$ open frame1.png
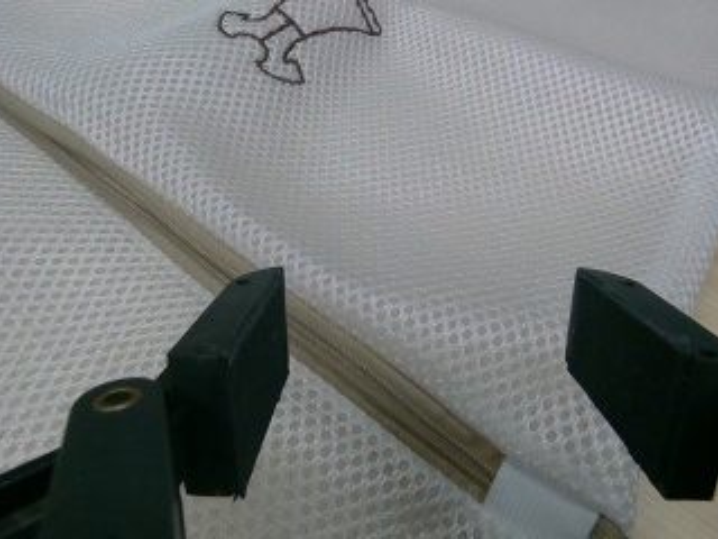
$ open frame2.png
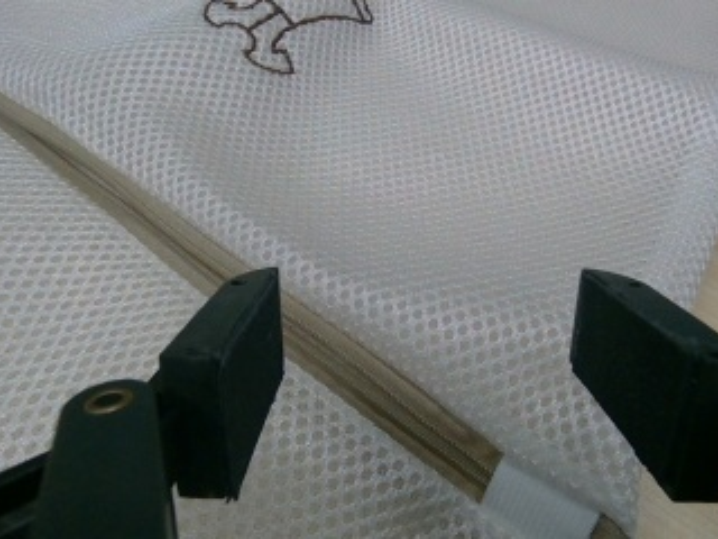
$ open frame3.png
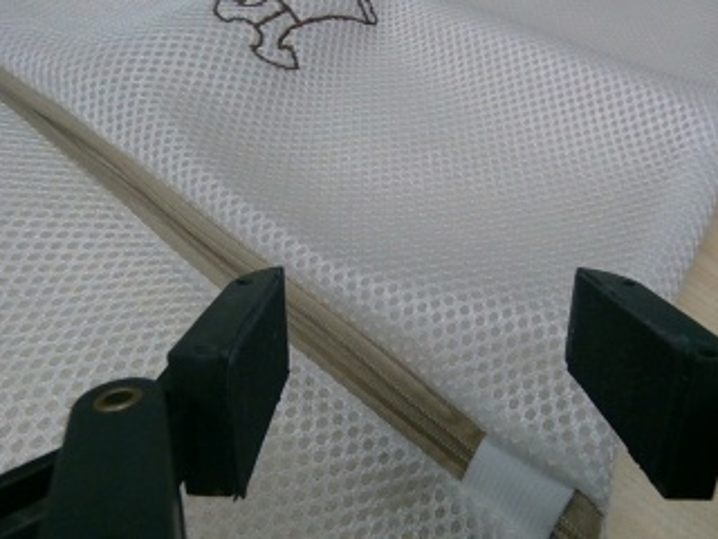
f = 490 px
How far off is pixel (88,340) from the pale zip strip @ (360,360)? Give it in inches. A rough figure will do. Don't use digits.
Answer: Three inches.
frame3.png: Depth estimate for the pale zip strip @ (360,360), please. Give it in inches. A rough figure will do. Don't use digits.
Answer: Six inches.
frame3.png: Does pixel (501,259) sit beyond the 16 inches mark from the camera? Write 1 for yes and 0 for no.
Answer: 0
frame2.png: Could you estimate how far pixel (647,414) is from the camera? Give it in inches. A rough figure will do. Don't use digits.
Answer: Three inches.
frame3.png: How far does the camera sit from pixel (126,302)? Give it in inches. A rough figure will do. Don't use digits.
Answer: Six inches.
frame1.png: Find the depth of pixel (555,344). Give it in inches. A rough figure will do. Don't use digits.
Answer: Six inches.
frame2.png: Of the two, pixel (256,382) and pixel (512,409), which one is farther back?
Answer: Pixel (512,409).
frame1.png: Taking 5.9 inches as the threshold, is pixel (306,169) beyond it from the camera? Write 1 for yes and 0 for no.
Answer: 1
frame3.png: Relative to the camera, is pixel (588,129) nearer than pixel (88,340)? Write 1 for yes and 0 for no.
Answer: 0
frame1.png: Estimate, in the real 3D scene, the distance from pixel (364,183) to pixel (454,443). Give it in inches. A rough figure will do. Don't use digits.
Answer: Four inches.
